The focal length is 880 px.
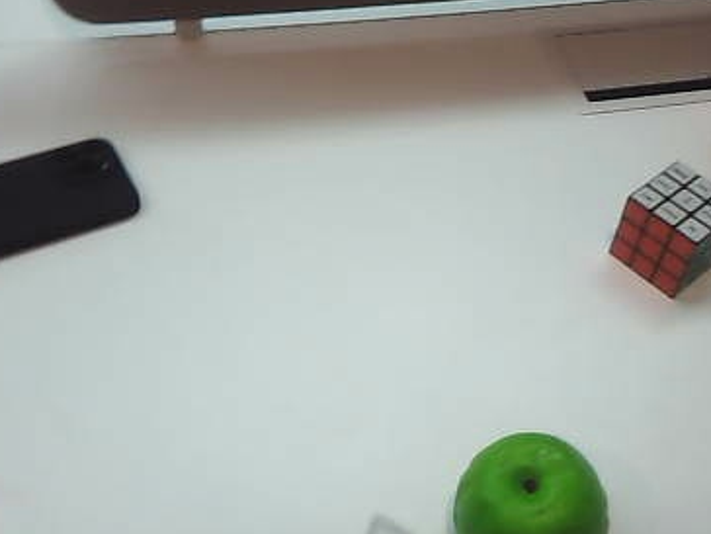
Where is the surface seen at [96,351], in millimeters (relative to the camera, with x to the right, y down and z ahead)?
(-159, 52, 564)

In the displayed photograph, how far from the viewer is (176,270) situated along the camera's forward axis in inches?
23.89

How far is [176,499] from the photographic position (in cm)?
50.2

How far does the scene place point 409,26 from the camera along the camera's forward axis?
2.598 ft

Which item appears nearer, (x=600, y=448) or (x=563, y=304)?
(x=600, y=448)

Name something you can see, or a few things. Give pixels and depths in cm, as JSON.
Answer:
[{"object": "green fruit", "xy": [528, 517], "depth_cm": 42.6}, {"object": "cube", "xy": [678, 225], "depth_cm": 56.5}]

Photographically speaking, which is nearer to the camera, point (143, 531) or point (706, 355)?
point (143, 531)

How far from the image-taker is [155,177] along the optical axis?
664mm

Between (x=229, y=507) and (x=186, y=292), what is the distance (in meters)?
0.16

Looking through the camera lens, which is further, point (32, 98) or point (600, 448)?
point (32, 98)

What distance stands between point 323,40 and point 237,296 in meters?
0.29

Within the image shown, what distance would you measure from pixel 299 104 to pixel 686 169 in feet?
1.00

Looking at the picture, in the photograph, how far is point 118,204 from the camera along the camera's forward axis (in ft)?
2.07

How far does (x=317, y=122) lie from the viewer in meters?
0.71

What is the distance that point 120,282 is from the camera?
60.0 centimetres

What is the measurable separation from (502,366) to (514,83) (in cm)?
28.9

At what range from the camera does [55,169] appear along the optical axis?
649mm

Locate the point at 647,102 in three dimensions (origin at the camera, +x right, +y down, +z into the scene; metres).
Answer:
(0.245, -0.138, 0.731)
